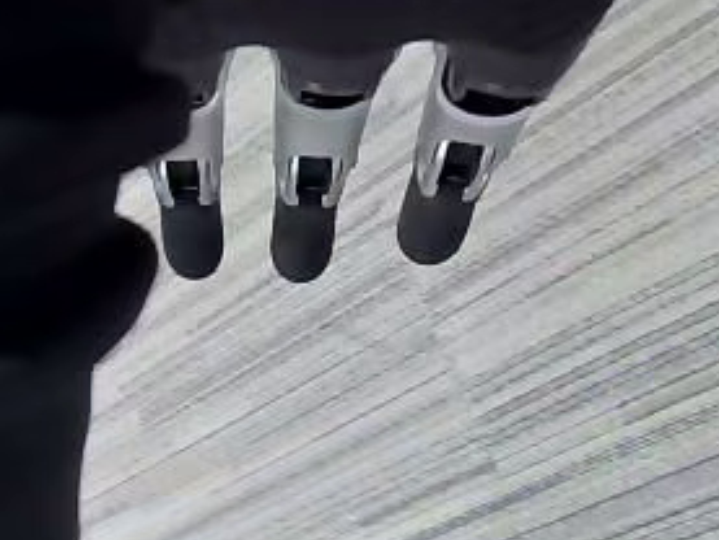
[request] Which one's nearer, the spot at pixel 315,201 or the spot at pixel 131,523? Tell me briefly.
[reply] The spot at pixel 315,201 is nearer the lens.
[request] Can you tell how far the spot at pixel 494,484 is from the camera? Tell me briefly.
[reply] Somewhere near 61.5 centimetres.
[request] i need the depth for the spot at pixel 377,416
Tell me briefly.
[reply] It's 67.2 centimetres away.
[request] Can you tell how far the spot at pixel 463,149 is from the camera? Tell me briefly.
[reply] 16.2 centimetres or so.
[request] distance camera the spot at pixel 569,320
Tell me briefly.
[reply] About 64.6 centimetres from the camera.
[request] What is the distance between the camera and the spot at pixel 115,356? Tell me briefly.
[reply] It's 82.2 centimetres away.
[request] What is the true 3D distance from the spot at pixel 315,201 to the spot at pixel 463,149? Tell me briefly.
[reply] Best guess: 3.9 centimetres.
